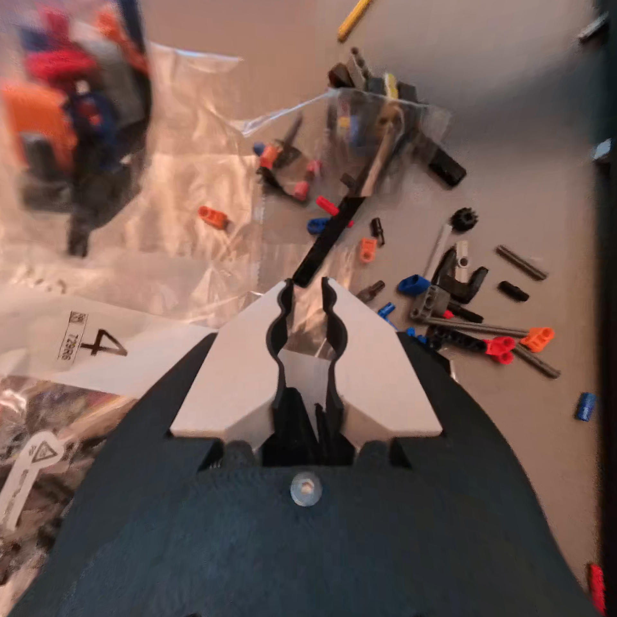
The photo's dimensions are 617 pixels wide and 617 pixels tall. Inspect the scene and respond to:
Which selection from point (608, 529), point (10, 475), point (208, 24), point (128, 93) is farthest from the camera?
point (208, 24)

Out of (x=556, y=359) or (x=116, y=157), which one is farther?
(x=556, y=359)

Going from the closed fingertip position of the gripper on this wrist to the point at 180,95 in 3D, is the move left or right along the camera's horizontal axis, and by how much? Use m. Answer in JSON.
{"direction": "left", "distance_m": 0.079}

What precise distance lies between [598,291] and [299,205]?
18.5 cm

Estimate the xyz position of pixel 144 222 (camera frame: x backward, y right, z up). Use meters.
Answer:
(-0.155, -0.098, 0.052)

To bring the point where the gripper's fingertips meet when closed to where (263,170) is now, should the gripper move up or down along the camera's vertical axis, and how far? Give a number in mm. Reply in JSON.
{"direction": "up", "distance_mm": 64}

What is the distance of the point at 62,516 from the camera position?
0.11 m

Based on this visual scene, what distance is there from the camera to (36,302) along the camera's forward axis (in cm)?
11.1

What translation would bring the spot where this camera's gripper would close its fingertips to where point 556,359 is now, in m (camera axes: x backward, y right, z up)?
(0.000, 0.145, -0.046)

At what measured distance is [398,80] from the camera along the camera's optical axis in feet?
0.52

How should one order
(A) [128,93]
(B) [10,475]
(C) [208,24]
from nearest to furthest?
(A) [128,93] < (B) [10,475] < (C) [208,24]

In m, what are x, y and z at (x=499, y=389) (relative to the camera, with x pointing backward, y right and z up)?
(-0.151, 0.112, -0.047)

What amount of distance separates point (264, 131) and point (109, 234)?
0.368ft

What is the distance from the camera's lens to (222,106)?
16.0 centimetres

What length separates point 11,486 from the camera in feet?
0.33

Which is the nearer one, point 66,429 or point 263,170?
point 66,429

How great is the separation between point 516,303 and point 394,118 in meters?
0.13

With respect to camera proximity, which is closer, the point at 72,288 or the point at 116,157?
the point at 116,157

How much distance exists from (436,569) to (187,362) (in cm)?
7.5

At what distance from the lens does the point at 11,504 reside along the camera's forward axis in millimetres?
102

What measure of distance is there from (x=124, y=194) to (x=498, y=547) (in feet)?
0.37

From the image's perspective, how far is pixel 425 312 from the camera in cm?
14.3

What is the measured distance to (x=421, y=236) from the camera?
6.16 inches

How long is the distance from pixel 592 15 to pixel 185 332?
1.028ft

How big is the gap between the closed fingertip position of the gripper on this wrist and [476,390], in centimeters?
11.7

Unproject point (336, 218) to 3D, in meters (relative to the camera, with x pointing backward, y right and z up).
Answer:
(-0.146, 0.016, 0.051)

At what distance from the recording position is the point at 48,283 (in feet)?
0.47
